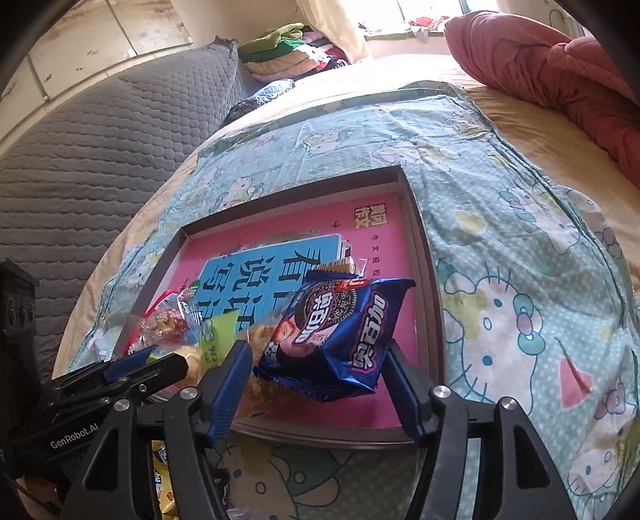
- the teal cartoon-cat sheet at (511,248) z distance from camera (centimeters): 15.0
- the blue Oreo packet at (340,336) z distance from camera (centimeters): 9.4
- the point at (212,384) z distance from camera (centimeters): 7.8
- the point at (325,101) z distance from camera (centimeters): 55.6
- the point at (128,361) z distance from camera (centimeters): 14.5
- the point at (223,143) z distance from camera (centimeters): 58.1
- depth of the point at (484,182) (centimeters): 20.1
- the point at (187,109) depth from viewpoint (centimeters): 78.2
